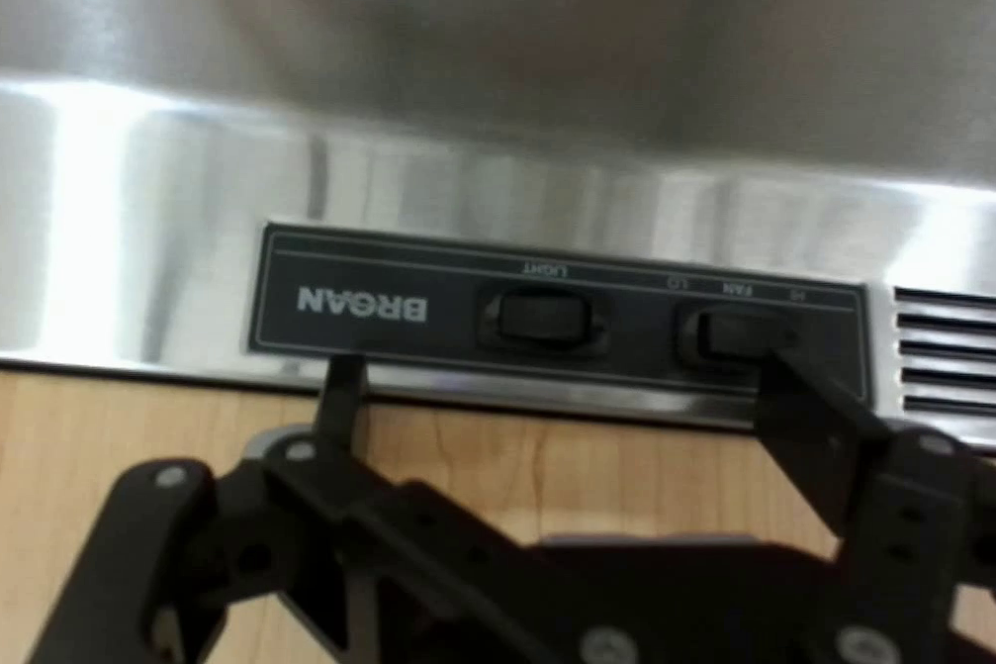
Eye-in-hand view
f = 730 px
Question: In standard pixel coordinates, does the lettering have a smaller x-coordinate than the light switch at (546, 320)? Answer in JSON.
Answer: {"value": "yes"}

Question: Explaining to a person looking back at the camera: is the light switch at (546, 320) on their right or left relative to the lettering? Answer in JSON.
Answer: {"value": "left"}

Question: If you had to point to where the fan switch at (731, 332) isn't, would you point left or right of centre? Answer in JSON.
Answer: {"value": "left"}

